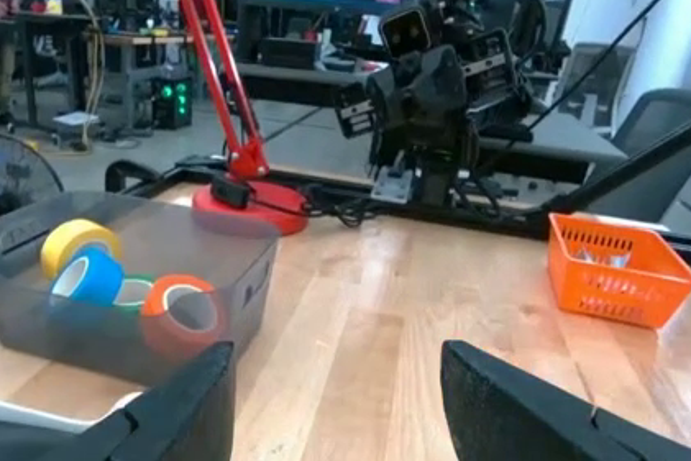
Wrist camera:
How far sideways must you move the gripper to be aligned with the orange tape roll seen at (181, 312)? Report lengths in meters. -> It's 0.07 m to the left.
Left of the end effector or right of it, where's the yellow tape roll seen at (76, 235)? -> left
